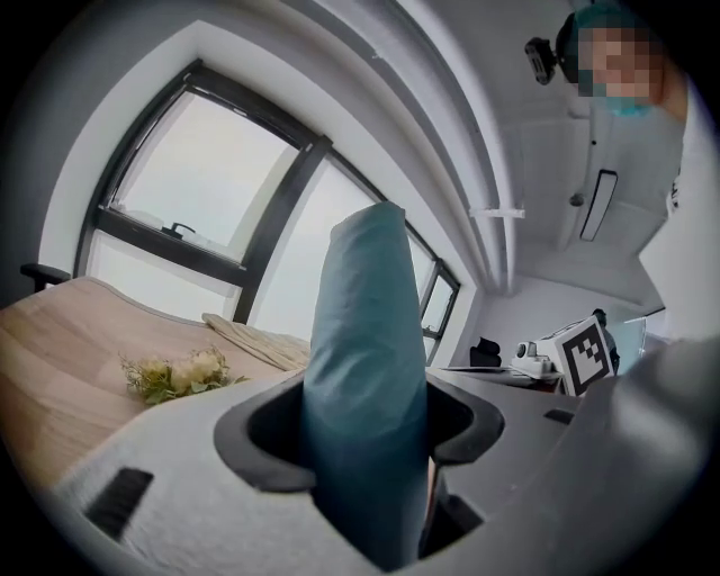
further back: the point at (x=318, y=254) or the point at (x=285, y=173): the point at (x=318, y=254)
lens-to-point at (x=378, y=168) distance: 0.929 m
3D distance between the point at (x=378, y=168) and the point at (x=491, y=329): 3.320 m
